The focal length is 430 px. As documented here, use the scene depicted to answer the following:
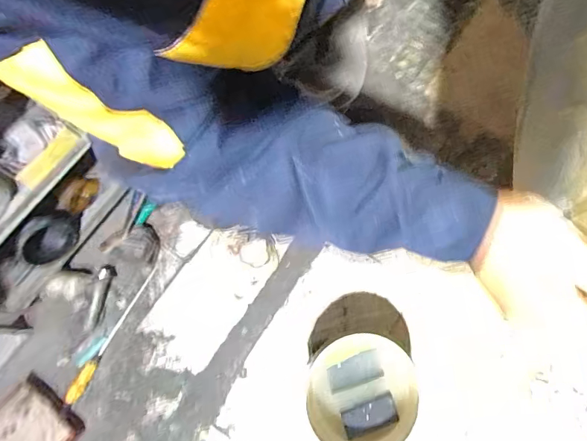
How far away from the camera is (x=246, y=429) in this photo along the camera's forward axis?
1262 mm

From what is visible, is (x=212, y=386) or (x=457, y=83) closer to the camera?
(x=212, y=386)

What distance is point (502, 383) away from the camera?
46.88 inches

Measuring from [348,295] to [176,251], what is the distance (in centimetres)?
54.8

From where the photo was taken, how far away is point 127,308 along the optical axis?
4.473 feet

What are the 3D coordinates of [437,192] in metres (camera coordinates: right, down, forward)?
(0.106, -0.021, 0.298)

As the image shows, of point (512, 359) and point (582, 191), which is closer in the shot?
point (582, 191)

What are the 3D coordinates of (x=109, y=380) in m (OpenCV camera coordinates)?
(-0.504, 0.447, 1.332)

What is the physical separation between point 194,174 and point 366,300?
40.46 inches

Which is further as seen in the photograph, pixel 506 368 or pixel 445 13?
pixel 445 13

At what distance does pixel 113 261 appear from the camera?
53.88 inches

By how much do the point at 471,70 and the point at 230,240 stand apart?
107.3 cm

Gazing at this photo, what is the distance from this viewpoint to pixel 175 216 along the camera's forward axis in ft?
4.565

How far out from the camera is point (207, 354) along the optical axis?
1.313 metres

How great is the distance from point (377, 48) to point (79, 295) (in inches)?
48.92

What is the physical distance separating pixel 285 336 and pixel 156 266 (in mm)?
447

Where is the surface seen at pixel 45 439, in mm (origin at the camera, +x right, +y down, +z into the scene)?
(-668, 598, 1341)

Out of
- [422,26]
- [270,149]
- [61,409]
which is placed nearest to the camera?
[270,149]

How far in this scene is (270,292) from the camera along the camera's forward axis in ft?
4.334

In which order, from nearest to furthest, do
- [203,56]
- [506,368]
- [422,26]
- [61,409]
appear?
[203,56], [506,368], [61,409], [422,26]

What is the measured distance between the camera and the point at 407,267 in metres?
1.263

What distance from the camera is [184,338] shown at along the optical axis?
133.8 centimetres

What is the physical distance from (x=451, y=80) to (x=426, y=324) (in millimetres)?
882
